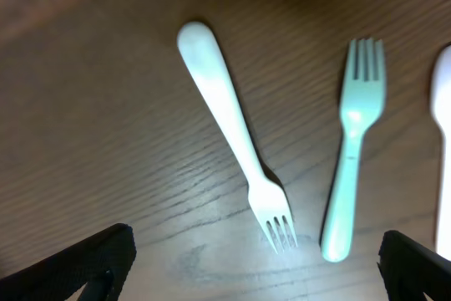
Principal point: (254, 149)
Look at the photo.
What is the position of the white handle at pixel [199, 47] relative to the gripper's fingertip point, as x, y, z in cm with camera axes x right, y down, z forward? (-3.2, -9.5, 6.4)
